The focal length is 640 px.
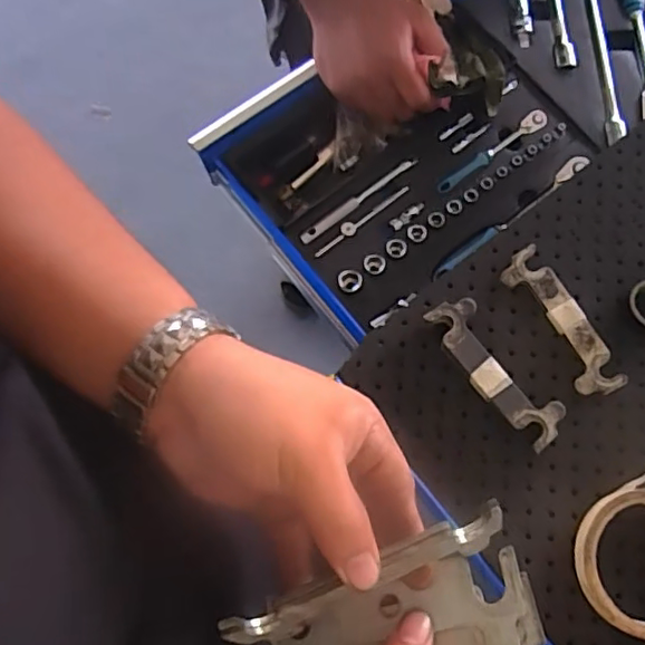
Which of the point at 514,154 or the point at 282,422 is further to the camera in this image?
the point at 514,154

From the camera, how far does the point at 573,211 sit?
48.0 cm

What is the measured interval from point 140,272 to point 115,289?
0.014 m

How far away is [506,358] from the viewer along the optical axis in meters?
0.455

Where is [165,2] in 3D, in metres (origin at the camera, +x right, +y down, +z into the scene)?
(-0.425, -0.907, 1.888)

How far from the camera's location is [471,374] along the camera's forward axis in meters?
0.437

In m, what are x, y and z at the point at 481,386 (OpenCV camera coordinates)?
(0.113, 0.044, 0.435)

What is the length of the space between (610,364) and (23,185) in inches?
14.97

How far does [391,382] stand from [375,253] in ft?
0.494

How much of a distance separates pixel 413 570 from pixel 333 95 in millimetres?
425

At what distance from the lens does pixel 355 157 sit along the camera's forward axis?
0.614m

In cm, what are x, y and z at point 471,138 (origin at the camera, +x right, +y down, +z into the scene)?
(14.6, -17.4, 59.7)

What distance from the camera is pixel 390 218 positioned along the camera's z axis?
0.583 metres

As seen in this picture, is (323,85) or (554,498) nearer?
(554,498)

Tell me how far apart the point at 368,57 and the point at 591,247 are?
0.239 metres

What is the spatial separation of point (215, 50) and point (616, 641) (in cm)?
180.8

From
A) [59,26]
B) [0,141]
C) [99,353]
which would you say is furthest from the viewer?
[59,26]

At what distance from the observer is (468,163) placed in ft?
1.930

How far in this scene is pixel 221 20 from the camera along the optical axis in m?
1.863

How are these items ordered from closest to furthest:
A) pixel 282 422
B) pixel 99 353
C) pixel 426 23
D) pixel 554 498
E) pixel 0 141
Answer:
pixel 282 422 < pixel 99 353 < pixel 0 141 < pixel 554 498 < pixel 426 23

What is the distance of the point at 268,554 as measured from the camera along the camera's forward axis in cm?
30.9

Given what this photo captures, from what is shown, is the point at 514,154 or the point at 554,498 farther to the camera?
the point at 514,154

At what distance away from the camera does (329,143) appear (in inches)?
24.28
